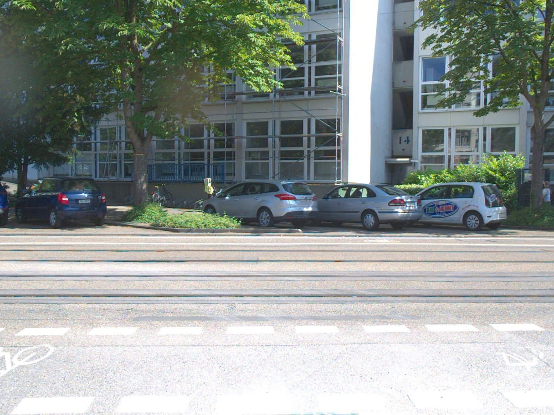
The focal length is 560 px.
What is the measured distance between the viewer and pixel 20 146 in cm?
2178

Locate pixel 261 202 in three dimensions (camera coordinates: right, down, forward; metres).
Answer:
(-0.49, -0.17, 17.52)

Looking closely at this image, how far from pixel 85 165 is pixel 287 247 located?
22921mm

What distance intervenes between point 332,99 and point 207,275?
18050 millimetres

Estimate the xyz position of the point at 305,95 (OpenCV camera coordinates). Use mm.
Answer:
(1357, -4979, 26138)

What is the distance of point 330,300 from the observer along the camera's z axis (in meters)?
7.04

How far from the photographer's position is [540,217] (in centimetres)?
1856

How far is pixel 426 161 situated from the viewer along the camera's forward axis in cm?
3349

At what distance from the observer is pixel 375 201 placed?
17163mm

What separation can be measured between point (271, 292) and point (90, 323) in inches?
93.5

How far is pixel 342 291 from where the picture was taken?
7.62 metres

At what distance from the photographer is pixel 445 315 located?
20.9 feet

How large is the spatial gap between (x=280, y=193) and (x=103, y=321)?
11.2 metres

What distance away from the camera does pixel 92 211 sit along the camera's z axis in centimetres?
1705

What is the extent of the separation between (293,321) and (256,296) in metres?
1.23

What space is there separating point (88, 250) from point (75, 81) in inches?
418

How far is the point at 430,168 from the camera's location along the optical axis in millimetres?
29093

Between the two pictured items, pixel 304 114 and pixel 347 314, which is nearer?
pixel 347 314

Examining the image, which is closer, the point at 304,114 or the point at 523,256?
the point at 523,256

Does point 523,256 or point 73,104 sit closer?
point 523,256

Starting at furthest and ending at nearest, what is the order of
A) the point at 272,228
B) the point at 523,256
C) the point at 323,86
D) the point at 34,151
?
the point at 323,86 → the point at 34,151 → the point at 272,228 → the point at 523,256

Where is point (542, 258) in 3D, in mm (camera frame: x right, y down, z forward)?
(5120, 941, 10723)

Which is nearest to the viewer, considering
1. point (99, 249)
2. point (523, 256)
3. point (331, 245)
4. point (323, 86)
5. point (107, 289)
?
point (107, 289)
